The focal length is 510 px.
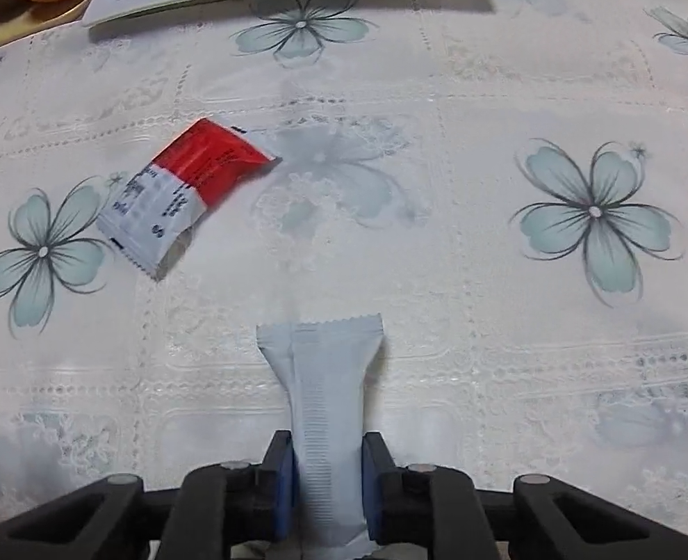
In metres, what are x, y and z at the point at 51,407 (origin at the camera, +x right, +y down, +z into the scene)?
(-0.121, 0.051, 0.186)

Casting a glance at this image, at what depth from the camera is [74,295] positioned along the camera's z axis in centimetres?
20.7

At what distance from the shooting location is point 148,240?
205 mm

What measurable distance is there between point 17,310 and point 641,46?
366 millimetres

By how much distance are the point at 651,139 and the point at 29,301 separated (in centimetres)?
31.0

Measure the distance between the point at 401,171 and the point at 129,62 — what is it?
0.581 feet

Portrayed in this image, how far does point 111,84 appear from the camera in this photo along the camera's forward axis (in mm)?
262

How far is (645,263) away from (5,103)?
14.58 inches

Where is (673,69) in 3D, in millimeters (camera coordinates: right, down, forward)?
(193, -127, 242)

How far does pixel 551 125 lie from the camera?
22.7 centimetres

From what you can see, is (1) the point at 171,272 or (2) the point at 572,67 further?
(2) the point at 572,67

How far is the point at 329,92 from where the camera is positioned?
24.2 cm

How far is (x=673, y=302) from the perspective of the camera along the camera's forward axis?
0.606 ft

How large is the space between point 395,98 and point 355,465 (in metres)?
0.173

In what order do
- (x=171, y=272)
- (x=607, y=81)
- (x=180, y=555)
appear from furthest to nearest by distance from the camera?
(x=607, y=81) > (x=171, y=272) > (x=180, y=555)

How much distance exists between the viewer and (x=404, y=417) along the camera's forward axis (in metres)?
0.175

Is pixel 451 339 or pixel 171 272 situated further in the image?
pixel 171 272

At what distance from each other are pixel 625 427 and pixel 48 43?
0.391m

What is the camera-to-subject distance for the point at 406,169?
220 mm

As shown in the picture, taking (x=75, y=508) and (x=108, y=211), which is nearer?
(x=75, y=508)

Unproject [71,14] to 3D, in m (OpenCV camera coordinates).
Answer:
(-0.188, -0.190, 0.293)

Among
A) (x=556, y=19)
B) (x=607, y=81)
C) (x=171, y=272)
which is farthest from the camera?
(x=556, y=19)

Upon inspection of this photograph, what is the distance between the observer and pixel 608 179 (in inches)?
8.35
